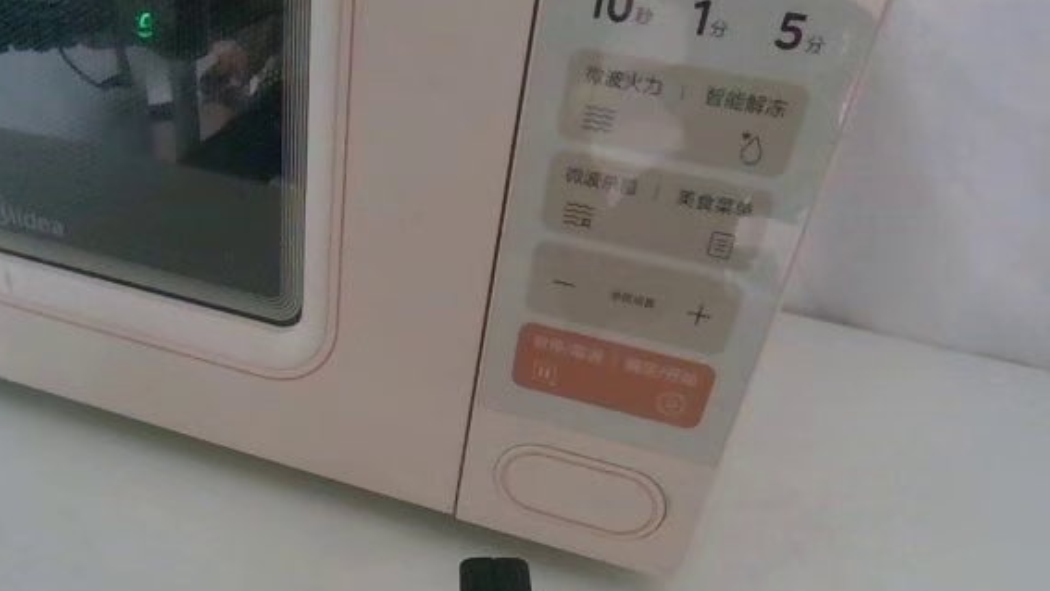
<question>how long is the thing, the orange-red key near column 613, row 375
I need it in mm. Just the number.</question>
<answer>59</answer>
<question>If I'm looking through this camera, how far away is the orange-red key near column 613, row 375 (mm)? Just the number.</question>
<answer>224</answer>
